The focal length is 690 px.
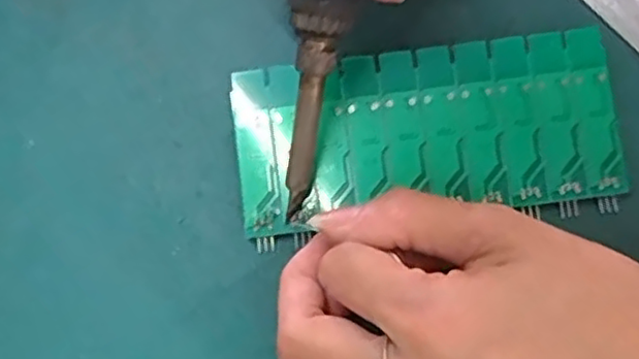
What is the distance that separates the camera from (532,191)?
0.830 ft

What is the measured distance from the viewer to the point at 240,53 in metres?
0.282

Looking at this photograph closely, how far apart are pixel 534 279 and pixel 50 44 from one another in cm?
21.1

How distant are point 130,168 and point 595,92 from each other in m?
0.178

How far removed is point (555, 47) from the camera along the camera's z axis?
0.857ft

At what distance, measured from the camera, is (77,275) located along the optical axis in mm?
259

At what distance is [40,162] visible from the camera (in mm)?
271

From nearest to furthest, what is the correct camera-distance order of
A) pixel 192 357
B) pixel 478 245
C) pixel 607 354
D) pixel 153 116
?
pixel 607 354, pixel 478 245, pixel 192 357, pixel 153 116

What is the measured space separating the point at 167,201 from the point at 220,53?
0.211ft

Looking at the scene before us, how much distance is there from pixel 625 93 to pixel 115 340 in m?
0.215

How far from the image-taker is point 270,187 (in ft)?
0.845

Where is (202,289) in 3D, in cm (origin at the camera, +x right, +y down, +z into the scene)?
(-4.3, 4.1, 25.4)

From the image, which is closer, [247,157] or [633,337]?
[633,337]

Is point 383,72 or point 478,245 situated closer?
point 478,245

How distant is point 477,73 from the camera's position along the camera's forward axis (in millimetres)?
261

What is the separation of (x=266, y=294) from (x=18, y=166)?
0.110m

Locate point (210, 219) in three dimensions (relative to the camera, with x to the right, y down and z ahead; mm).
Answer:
(-42, 15, 263)

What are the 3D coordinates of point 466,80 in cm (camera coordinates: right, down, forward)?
(5.5, -3.7, 26.1)

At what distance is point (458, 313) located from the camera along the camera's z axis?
187 mm

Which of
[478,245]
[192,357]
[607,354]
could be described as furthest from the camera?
[192,357]

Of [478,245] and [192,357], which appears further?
[192,357]

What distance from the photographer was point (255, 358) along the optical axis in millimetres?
244

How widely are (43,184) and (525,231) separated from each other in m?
0.180
